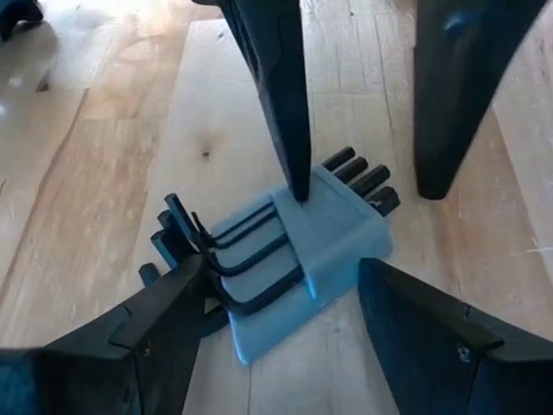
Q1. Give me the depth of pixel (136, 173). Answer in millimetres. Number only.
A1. 143

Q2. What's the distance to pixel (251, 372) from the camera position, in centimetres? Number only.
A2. 10.5

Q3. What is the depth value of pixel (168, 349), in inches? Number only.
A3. 2.8

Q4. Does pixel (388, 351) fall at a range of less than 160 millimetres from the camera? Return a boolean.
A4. true

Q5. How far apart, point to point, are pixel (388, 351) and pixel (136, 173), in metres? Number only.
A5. 0.108

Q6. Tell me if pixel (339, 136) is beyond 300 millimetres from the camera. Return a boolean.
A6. false

